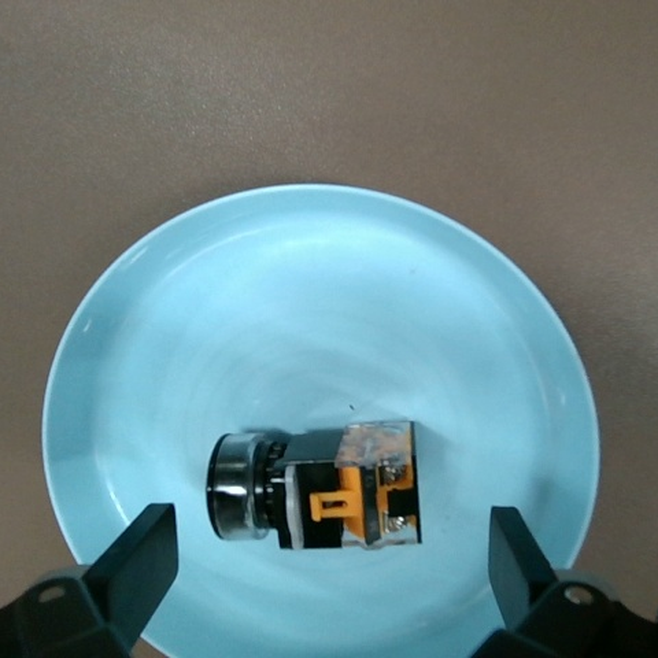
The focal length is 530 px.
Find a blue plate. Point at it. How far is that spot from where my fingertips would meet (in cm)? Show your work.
Where the fingertips would meet: at (333, 535), depth ≈ 16.4 cm
Blue plate: at (294, 307), depth ≈ 18.2 cm
Forward = object depth - fingertip depth = 18.2 - 16.4 = 1.8 cm
Right of the fingertips ≈ -1.4 cm
Down from the fingertips ≈ -7.2 cm
Distance = √(forward² + right² + down²) = √(1.8² + (-1.4)² + (-7.2)²) = 7.6 cm
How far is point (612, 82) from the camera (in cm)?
16.7
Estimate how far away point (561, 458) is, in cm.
18.1
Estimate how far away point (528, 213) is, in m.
0.177
